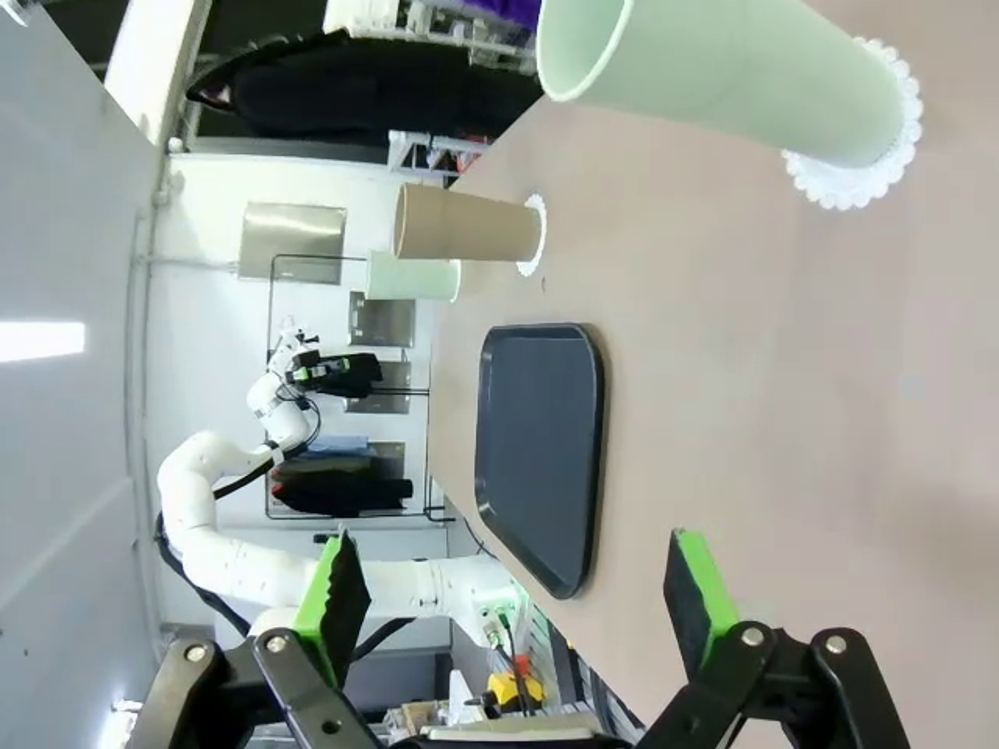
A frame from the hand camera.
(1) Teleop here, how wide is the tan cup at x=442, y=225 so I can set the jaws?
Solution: Approximately 2.8 in.
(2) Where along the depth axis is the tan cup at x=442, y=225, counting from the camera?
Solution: Approximately 22.7 in.
